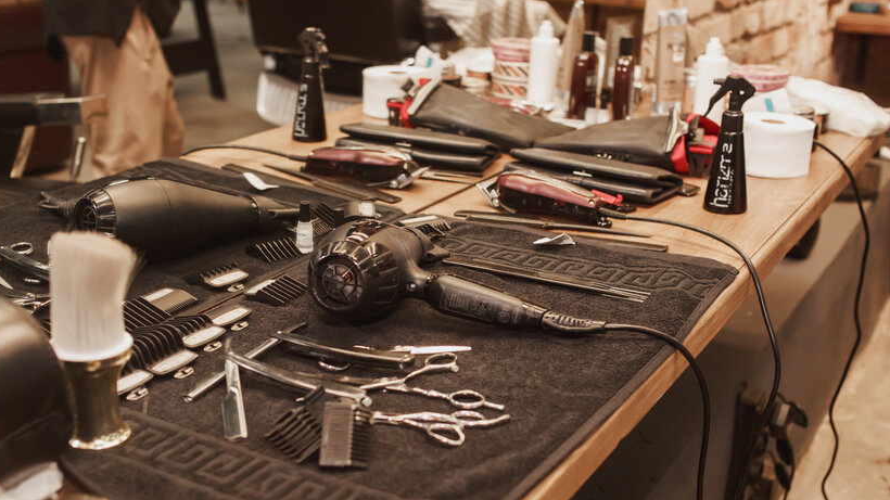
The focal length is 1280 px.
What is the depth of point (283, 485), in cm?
102.2
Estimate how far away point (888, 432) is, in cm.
238.4
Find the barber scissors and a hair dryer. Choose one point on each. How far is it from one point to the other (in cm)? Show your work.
Barber scissors: pixel (441, 424), depth ≈ 109.2 cm
Hair dryer: pixel (397, 273), depth ≈ 123.8 cm
Offset in the image plane ≈ 13.7 cm
Depth offset = 123.8 − 109.2 = 14.6 cm
Straight-line distance = √(offset in the image plane² + depth offset²) = √(13.7² + 14.6²) = 20.0 cm
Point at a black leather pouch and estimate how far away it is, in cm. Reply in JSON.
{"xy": [472, 117], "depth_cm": 177.7}
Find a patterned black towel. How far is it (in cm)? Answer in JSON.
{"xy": [405, 463], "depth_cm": 105.0}
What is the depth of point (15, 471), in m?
0.98
